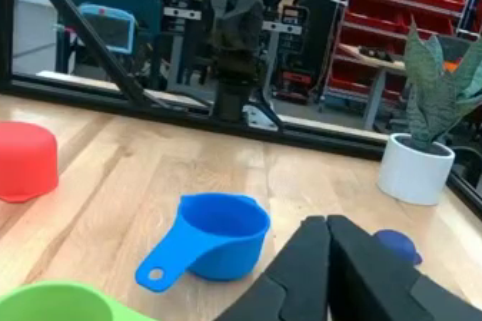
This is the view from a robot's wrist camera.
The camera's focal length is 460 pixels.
I'm trying to figure out which is farther from the gripper's fingertips, the red bowl @ column 10, row 164 or the green cup. Which is it? Return JSON.
Answer:
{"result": "red bowl"}
To narrow the gap to the blue handle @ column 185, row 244, which vertical direction should the gripper move in the picture? Return JSON.
Answer:
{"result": "down"}
To reach the green cup, does the blue handle need to go left or right, judging by the image? Return JSON.
Answer:
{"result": "left"}
